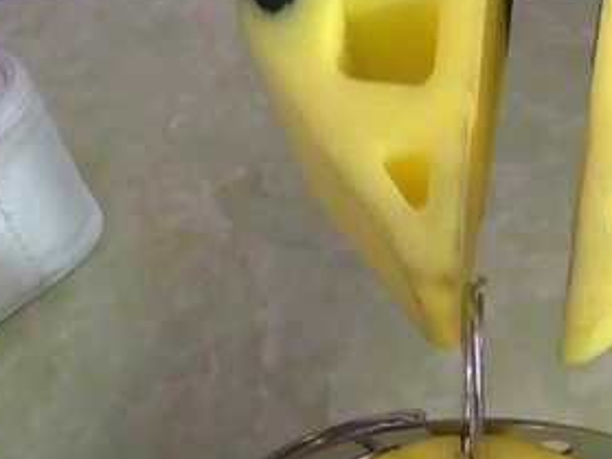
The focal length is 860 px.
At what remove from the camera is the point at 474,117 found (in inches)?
3.35

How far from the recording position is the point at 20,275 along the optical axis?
42.8 cm

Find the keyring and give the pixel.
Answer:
[474, 378]

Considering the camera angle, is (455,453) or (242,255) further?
(242,255)

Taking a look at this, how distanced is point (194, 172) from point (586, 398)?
25.7 centimetres

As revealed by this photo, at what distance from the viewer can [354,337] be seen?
1.213ft

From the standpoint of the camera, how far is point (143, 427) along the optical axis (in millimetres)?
364

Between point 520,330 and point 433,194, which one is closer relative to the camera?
point 433,194

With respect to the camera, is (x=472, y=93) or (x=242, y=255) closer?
(x=472, y=93)

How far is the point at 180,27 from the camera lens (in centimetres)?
63.1

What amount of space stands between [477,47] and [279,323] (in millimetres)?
308

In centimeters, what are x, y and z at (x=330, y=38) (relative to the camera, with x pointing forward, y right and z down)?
(9.0, 0.3, -2.0)

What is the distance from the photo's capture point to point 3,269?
0.419 metres

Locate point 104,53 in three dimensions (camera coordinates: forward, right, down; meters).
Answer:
(0.624, -0.137, -0.123)

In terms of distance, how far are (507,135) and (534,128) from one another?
0.015 metres

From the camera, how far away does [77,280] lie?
445mm

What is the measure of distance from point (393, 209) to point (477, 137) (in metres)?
0.013

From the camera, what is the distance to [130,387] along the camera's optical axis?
1.255ft
